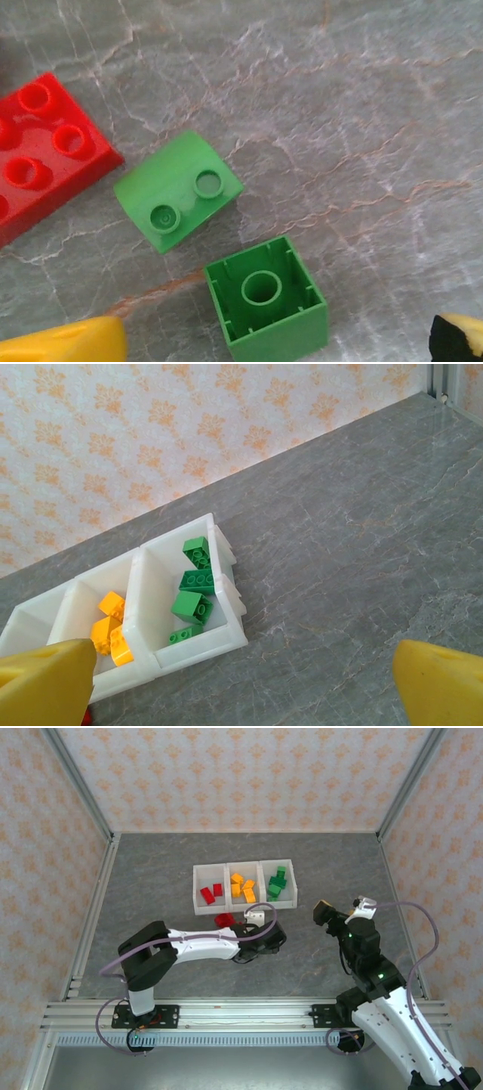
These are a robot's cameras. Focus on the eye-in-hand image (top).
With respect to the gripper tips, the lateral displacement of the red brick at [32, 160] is 70 millimeters to the left.
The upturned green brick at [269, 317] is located 17 millimeters from the end effector's fingertips.
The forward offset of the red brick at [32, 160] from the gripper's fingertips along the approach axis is 27 millimeters.
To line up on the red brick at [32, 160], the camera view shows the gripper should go up.
